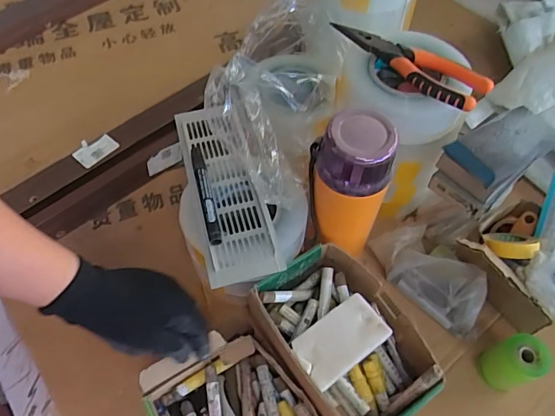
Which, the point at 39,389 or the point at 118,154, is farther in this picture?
the point at 118,154

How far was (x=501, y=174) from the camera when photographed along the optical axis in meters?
0.453

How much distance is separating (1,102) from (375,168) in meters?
0.703

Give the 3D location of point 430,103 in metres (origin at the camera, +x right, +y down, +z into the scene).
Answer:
(0.164, -0.112, 0.465)

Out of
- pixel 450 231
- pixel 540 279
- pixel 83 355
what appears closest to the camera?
pixel 540 279

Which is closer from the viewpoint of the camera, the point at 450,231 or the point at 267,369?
the point at 267,369

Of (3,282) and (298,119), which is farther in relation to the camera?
(298,119)

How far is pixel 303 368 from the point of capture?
1.406 ft

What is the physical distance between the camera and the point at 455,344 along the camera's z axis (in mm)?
538

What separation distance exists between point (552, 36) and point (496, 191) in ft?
1.639

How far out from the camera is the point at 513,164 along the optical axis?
0.454 m

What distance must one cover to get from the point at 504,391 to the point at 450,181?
0.832 ft

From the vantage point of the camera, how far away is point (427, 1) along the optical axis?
92.0 cm

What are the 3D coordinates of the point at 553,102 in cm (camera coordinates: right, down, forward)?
(44.4, -16.9, 69.7)

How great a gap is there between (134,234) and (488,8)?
0.986 metres

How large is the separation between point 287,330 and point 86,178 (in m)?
0.367

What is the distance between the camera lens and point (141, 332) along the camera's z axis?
37.7 centimetres

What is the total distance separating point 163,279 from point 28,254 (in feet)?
0.419

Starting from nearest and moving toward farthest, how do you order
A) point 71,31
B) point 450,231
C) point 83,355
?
point 83,355 < point 450,231 < point 71,31

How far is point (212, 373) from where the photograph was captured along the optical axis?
45.9 cm

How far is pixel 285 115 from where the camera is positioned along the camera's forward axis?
22.28 inches

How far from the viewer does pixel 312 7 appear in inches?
22.35

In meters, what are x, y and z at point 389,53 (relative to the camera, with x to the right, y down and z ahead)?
(0.129, -0.177, 0.498)
